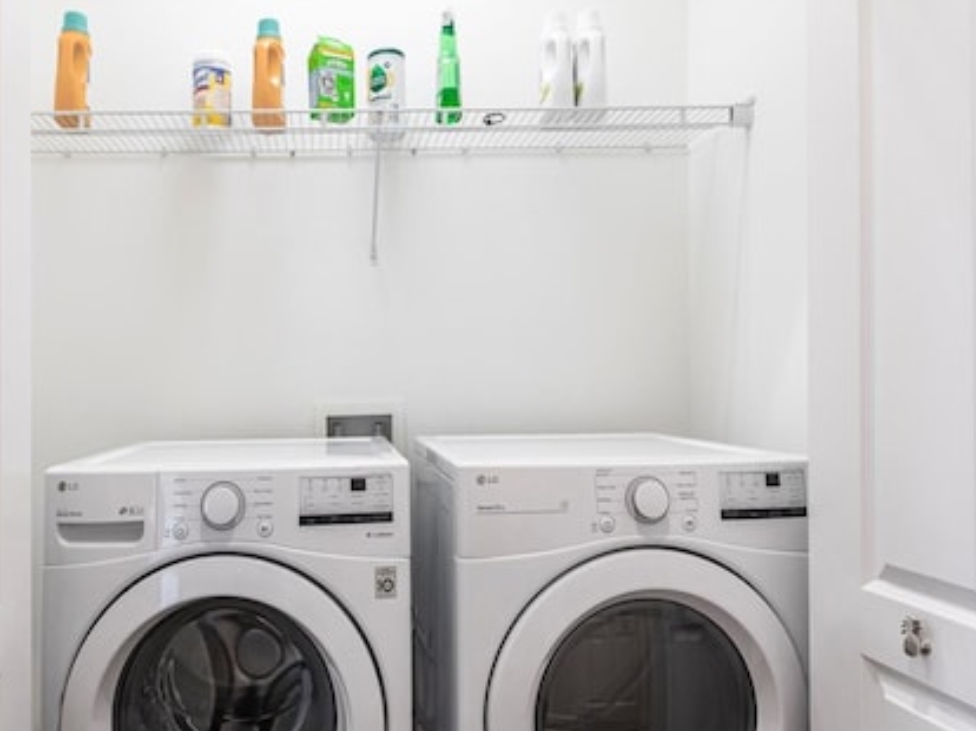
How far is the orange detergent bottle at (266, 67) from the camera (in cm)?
184.1
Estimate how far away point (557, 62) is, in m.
1.85
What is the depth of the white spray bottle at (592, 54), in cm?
184.8
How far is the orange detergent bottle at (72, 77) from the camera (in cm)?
182.8
